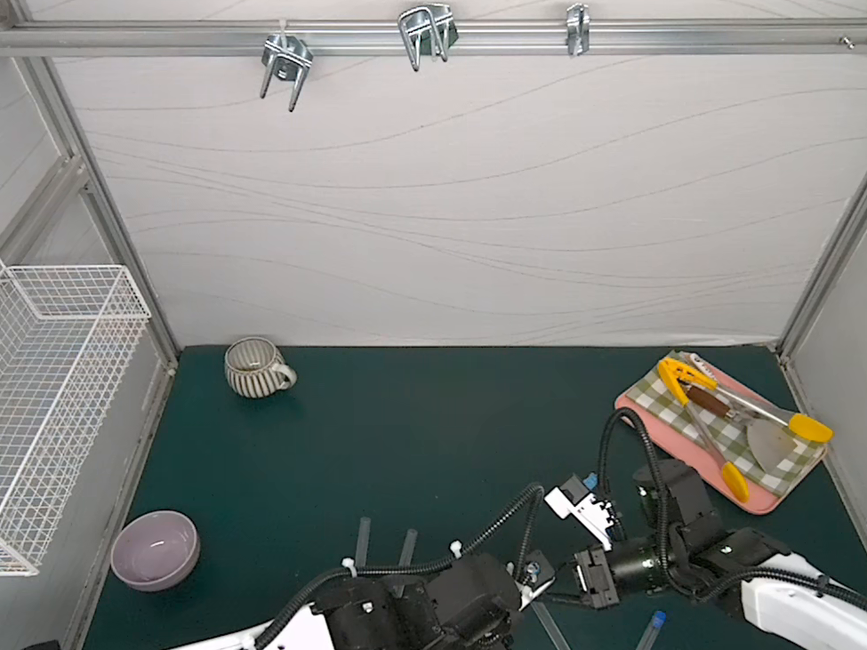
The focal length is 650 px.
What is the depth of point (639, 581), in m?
0.697
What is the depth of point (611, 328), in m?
1.247
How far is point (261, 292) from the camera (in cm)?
116.5
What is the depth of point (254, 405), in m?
1.145
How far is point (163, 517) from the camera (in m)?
0.937
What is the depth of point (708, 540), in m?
0.668
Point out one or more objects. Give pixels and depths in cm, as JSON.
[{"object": "purple bowl", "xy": [158, 550], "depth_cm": 93.8}, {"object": "yellow handled metal tongs", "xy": [682, 378], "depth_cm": 116.4}, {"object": "brown handled metal spatula", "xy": [771, 444], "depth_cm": 108.9}, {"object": "striped ceramic cup", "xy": [253, 364], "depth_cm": 119.6}, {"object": "pink plastic tray", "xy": [742, 385], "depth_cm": 117.2}, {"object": "green white checkered cloth", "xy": [754, 442], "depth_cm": 107.6}]
